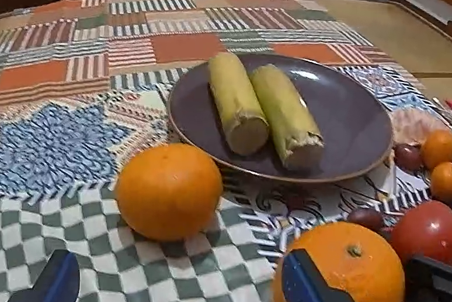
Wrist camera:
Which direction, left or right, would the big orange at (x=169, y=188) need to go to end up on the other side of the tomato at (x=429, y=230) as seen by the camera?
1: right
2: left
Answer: 1: right
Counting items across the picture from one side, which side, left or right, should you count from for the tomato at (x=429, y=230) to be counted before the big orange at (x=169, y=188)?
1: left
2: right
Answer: 2: right
